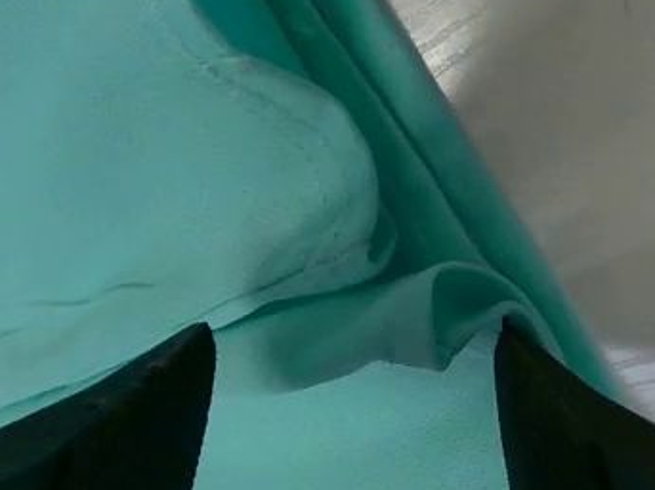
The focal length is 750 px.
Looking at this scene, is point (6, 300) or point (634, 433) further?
point (6, 300)

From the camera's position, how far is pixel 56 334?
0.19 m

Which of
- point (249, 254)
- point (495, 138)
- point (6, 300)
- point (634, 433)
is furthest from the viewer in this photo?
point (6, 300)

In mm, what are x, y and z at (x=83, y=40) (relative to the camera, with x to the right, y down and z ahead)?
(-47, -39, 147)

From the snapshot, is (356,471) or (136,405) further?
(356,471)

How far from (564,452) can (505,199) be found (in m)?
0.05

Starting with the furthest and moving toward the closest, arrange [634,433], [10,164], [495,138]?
1. [10,164]
2. [495,138]
3. [634,433]

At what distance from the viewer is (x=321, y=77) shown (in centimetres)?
13.0

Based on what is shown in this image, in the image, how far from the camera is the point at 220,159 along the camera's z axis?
145 millimetres

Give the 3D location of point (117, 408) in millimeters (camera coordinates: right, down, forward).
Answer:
(-28, 22, 102)

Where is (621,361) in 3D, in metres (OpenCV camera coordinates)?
(0.055, 0.022, 0.136)

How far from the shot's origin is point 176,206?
0.15 meters

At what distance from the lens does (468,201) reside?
0.435ft

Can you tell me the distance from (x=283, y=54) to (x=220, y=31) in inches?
0.45

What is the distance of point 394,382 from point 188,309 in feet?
0.15

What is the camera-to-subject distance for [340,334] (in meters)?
0.15

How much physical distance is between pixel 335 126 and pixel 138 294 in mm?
67

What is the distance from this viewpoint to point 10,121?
0.17 meters

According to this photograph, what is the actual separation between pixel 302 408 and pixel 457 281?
0.186ft

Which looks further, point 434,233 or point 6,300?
point 6,300

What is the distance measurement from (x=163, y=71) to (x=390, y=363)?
0.227 feet

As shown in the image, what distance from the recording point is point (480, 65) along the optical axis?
125 millimetres

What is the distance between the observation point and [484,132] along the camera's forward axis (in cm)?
13.0
